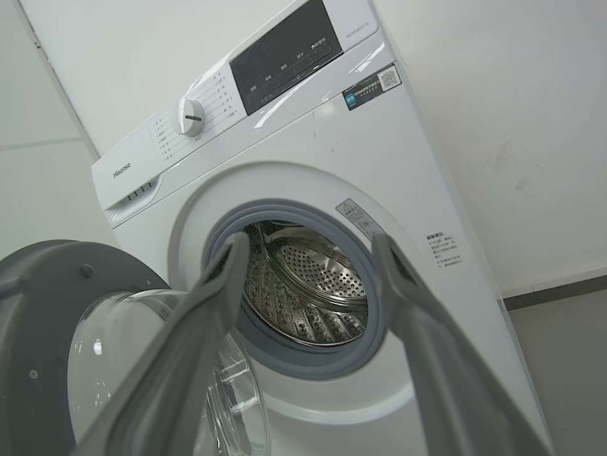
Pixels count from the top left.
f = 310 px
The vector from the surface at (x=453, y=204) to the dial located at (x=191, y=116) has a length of 0.377 metres.
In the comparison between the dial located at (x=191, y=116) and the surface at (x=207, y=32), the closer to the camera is the dial located at (x=191, y=116).
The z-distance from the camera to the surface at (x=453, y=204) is 0.367 metres.
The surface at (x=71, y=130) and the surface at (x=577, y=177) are 1.793 metres apart.
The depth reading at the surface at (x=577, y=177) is 0.789 metres.
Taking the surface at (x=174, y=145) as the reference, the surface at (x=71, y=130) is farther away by 0.797 metres.
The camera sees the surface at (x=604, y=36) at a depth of 0.668 metres.
